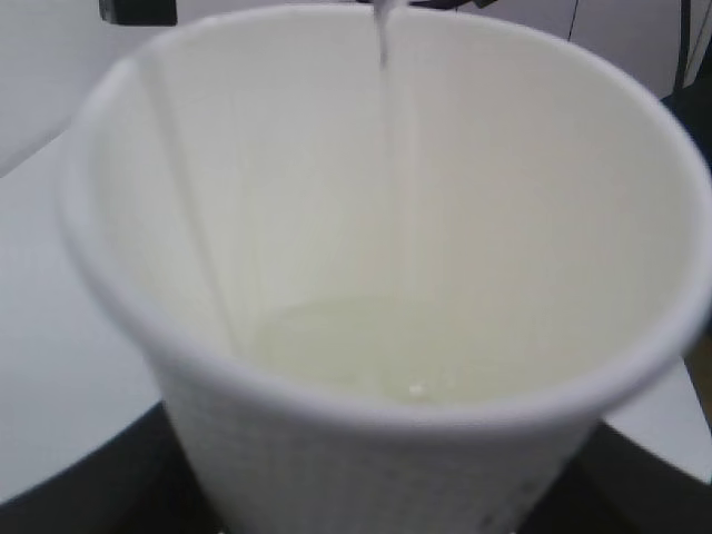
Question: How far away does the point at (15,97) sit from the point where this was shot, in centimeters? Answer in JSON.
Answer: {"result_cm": 55.8}

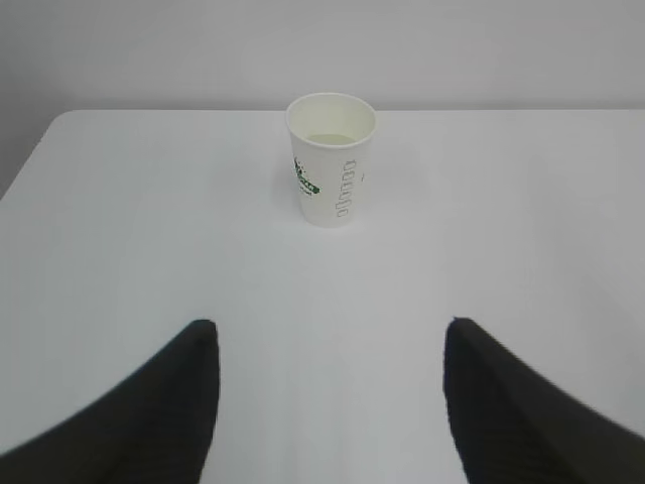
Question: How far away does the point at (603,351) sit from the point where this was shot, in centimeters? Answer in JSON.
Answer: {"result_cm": 41.3}

